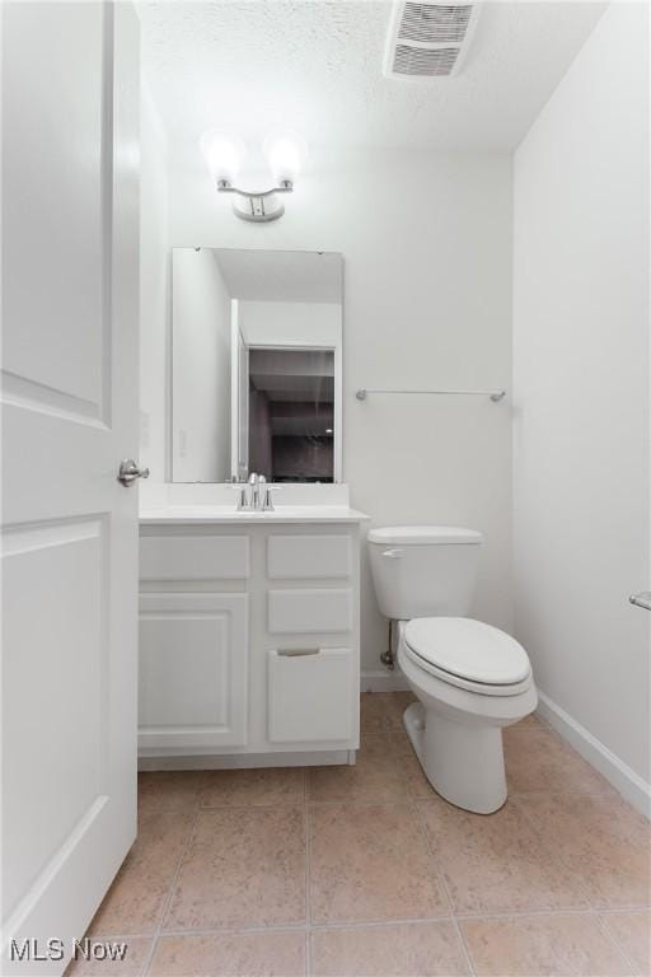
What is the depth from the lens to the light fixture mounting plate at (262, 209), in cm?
175.3
